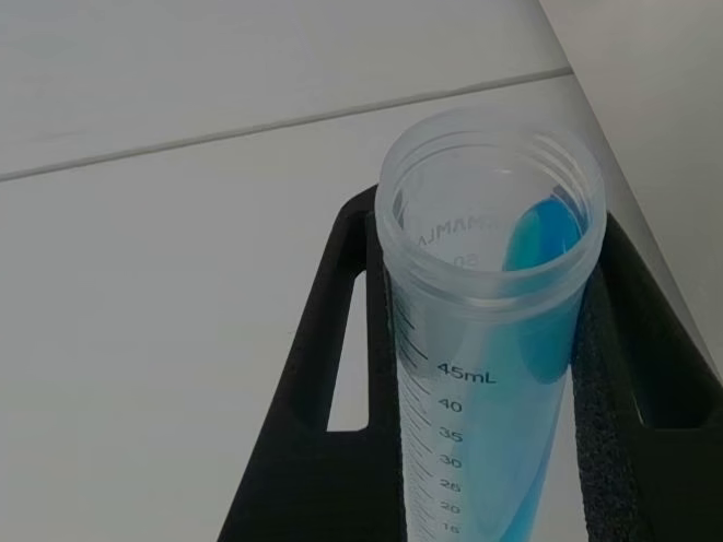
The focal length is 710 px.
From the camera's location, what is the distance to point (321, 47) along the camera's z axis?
0.433 meters

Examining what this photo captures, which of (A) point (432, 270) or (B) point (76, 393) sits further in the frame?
(B) point (76, 393)

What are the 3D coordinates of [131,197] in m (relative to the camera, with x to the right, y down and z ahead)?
(-0.125, -0.041, 0.398)

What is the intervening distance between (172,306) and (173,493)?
9.3cm

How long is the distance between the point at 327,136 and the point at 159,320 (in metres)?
0.138

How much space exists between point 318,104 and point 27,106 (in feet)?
0.551

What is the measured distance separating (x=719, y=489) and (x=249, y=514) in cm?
4.7

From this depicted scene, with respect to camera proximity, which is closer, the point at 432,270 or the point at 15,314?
the point at 432,270

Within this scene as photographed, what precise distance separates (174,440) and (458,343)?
0.275m

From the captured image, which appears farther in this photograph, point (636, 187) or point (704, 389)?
point (636, 187)

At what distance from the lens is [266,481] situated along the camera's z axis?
0.250 ft

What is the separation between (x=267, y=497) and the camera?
0.074 metres

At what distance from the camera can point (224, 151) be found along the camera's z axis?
40.7cm

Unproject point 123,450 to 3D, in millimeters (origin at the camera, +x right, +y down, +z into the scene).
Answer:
(-112, 85, 349)

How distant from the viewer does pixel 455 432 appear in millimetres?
119

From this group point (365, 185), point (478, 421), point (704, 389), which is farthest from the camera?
point (365, 185)

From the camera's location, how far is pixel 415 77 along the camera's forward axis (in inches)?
16.70

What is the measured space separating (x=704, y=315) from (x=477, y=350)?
0.318m

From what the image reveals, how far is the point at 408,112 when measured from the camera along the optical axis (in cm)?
41.6

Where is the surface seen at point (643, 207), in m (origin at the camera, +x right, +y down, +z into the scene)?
(0.163, -0.037, 0.393)

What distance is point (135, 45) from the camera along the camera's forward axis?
0.435 metres

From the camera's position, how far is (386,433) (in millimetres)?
81

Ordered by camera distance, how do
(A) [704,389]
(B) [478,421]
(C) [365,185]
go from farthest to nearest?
(C) [365,185] > (B) [478,421] > (A) [704,389]
